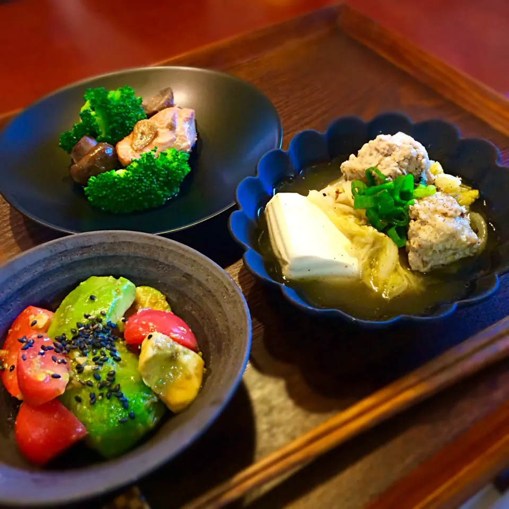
Which is closest to the camera between the cooked salmon chunk and the white tofu? The white tofu.
What's the straight distance from the green broccoli located at x=140, y=182 over to the chicken meatball located at x=389, y=159 (inches)? 5.6 in.
Which is at less depth: pixel x=349, y=177 or pixel x=221, y=393? Pixel x=221, y=393.
